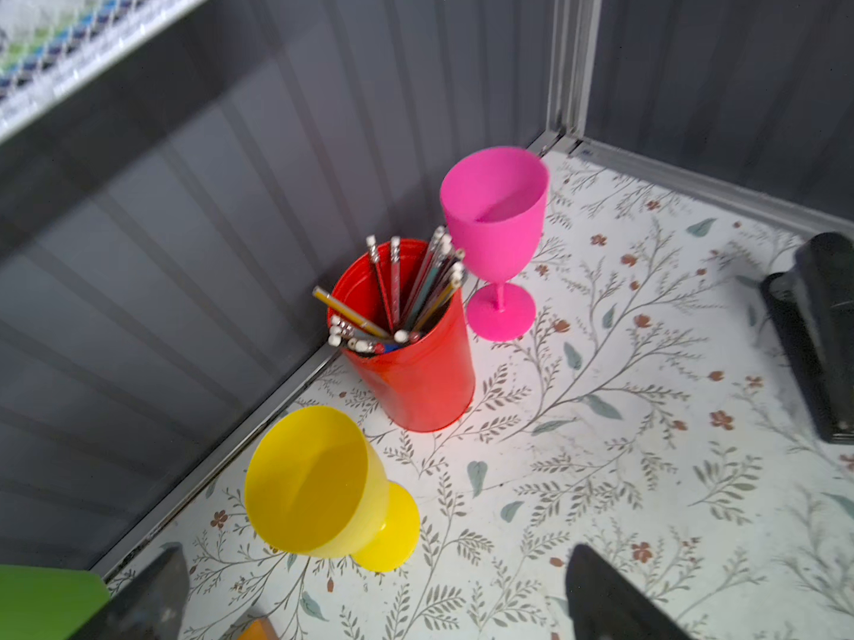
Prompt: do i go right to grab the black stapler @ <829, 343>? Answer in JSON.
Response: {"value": true}

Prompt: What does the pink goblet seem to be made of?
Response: The pink goblet seems to be made of plastic.

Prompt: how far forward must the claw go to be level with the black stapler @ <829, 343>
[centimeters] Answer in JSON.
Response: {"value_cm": 20.8}

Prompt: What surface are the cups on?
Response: A white surface with a floral pattern

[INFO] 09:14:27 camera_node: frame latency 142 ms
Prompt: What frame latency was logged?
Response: The logged frame latency was 142 ms.

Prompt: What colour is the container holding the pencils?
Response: The container holding the pencils is red.

